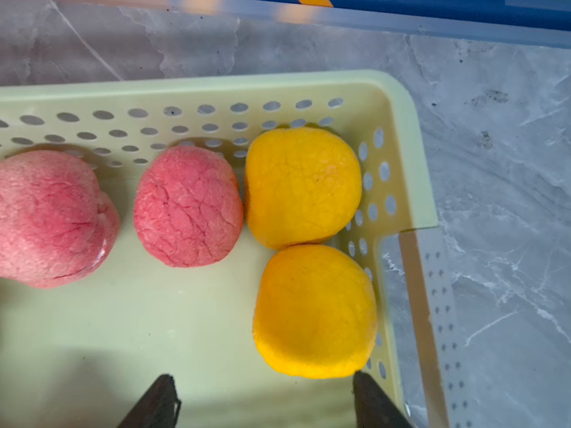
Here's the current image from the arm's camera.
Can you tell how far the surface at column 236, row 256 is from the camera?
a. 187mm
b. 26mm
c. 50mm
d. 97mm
a.
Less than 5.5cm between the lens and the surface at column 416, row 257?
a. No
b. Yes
a.
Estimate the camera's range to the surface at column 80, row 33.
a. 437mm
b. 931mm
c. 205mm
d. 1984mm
c.
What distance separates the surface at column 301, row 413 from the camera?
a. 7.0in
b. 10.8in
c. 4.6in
a.
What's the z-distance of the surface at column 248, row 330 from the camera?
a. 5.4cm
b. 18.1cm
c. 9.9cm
b.
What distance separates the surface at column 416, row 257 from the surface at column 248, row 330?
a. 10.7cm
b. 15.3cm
a.
